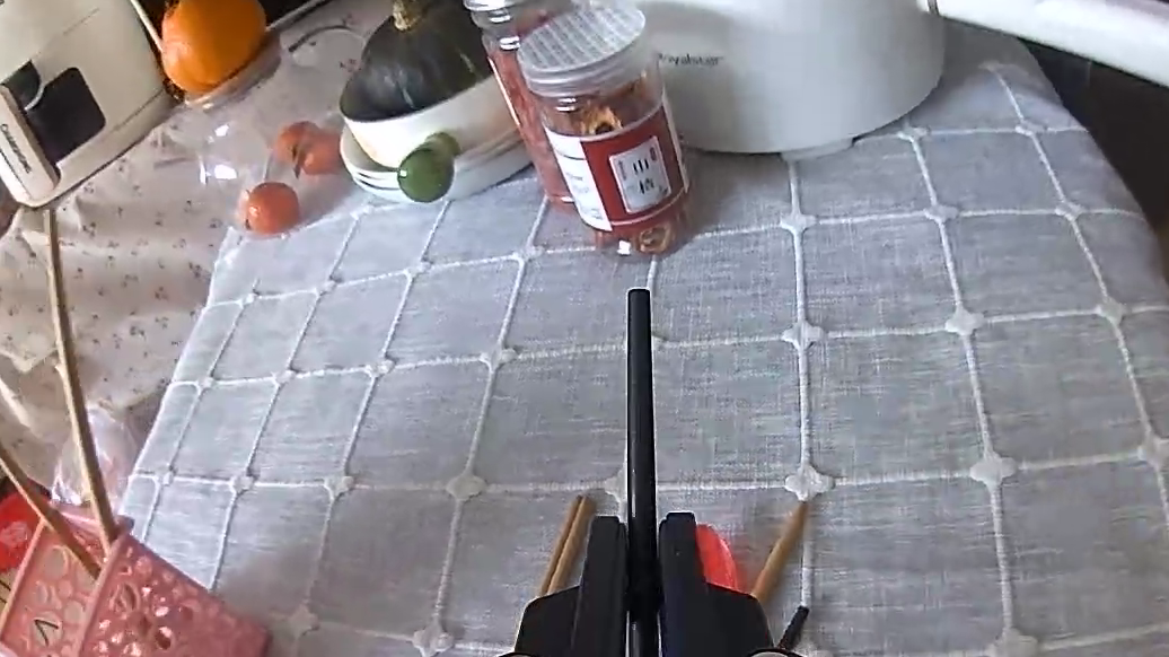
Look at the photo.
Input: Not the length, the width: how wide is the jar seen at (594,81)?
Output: 5.5 cm
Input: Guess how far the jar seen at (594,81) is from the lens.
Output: 26.4 cm
